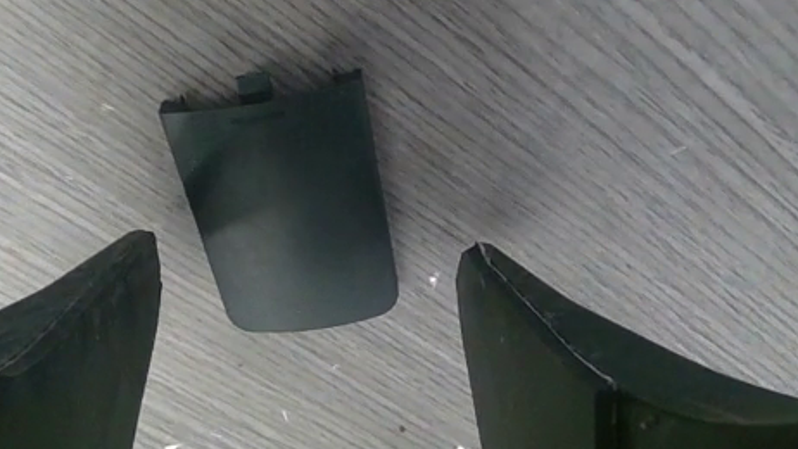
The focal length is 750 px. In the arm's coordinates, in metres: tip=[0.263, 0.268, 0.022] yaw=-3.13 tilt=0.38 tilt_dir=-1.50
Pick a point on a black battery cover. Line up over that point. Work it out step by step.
Black battery cover: pixel (285, 204)
Going straight down, the gripper lands at: (307, 237)
Error right in the picture ≈ -0.004 m
Error up in the picture ≈ 0.008 m
Picture right, in the arm's axes = (cos(yaw), sin(yaw)) = (cos(-3.13), sin(-3.13)) = (-1.000, -0.012)
Picture up, in the arm's axes = (-sin(yaw), cos(yaw)) = (0.012, -1.000)
Move = error right * picture right + error up * picture up = -0.004 * (-1.000, -0.012) + 0.008 * (0.012, -1.000) = (0.004, -0.008) m
New position = tip + move = (0.263, 0.268) + (0.004, -0.008) = (0.267, 0.260) m
Length of the move = sqrt(0.004^2 + (-0.008)^2) = 0.009 m
Already lined up (within 0.02 m)? 0.009 < 0.02, so yes
